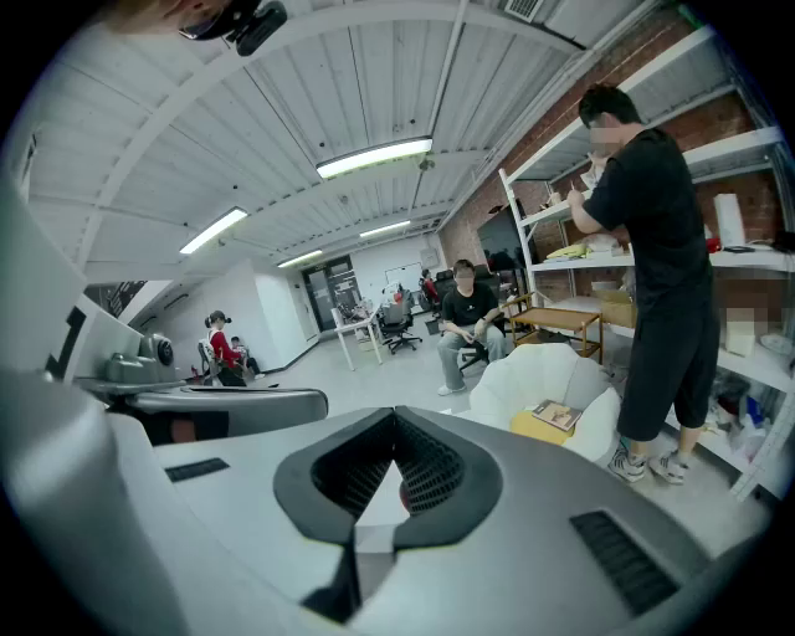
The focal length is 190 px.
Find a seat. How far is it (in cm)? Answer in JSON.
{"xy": [395, 318], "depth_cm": 345.0}
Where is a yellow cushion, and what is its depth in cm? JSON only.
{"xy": [526, 425], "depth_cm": 82.4}
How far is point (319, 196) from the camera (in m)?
2.37
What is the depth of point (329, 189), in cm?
236.0
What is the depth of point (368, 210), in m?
3.75
